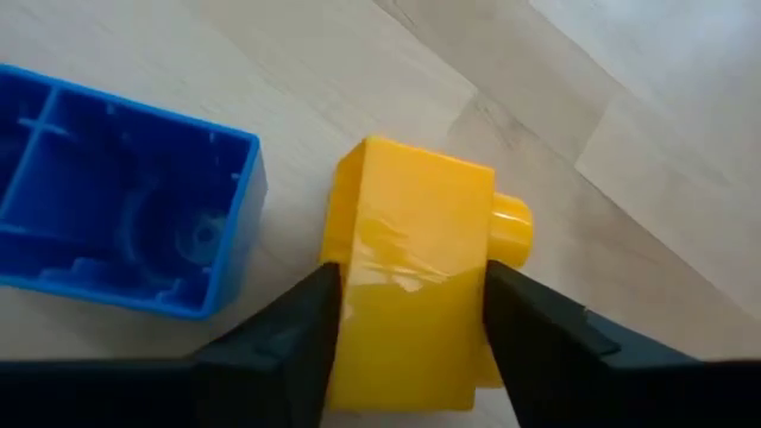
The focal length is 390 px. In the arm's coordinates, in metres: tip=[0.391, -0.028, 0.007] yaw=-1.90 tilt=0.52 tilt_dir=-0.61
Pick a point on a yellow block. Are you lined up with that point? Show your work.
Yellow block: pixel (410, 291)
Spot straight below the gripper: (416, 280)
Error right in the image ≈ -0.006 m
Error up in the image ≈ -0.002 m
Image right, in the arm's axes = (cos(yaw), sin(yaw)) = (cos(-1.90), sin(-1.90)) = (-0.323, -0.946)
Image up, in the arm's axes = (-sin(yaw), cos(yaw)) = (0.946, -0.323)
Move = error right × image right + error up × image up = -0.006 × (-0.323, -0.946) + (-0.002) × (0.946, -0.323) = (0.000, 0.006) m
Target = tip + move = (0.391, -0.028) + (0.000, 0.006) = (0.391, -0.022) m
Length of the move = √(0.000² + 0.006²) = 0.006 m
Lined up (within 0.02 m)? 0.006 < 0.02, so yes
